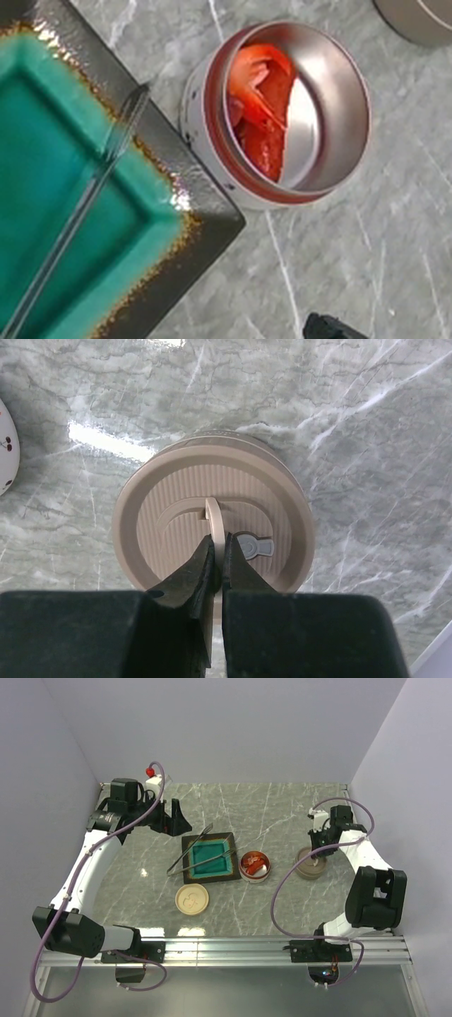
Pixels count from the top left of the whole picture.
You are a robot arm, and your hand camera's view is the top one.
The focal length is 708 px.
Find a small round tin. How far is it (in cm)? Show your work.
Location: (332, 111)
Opposite edges: (222, 46), (338, 186)
Apparent size = √((338 - 222)² + (186 - 46)²) = 182 px
Real size ≈ 11.9 cm
Depth = focal length · real size / apparent size = 708 · 11.9 / 182 = 46.3 cm
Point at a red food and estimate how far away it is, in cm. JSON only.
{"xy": [260, 103], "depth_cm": 44.1}
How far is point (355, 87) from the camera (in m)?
0.46
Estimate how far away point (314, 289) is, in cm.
48.8
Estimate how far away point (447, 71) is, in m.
0.56
